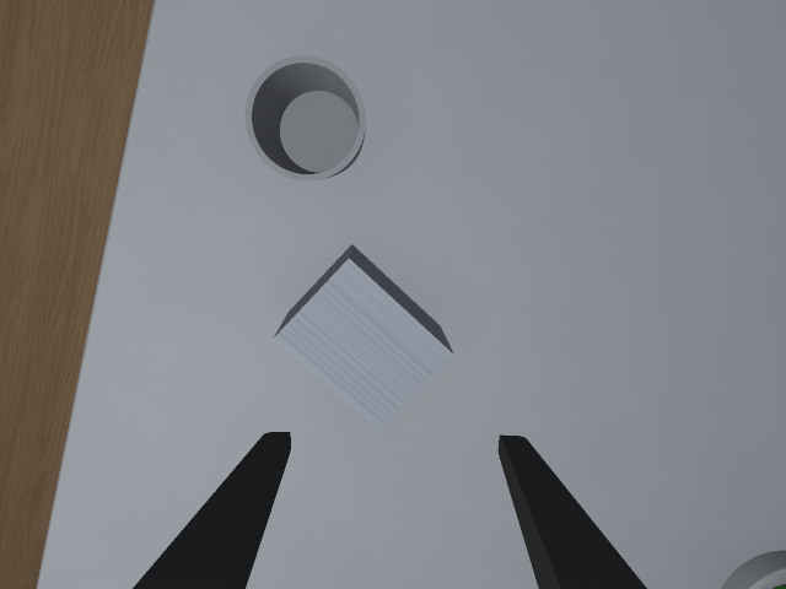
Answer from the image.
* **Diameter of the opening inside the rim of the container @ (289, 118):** 1.9 inches
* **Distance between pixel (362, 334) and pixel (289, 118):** 5.4 inches
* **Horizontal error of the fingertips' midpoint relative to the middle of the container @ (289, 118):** 3.4 inches
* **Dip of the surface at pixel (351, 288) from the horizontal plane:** 0°
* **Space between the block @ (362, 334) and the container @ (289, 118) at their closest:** 1.7 inches
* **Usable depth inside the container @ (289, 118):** 2.9 inches
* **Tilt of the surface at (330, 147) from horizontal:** 0°
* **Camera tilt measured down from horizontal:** 77°
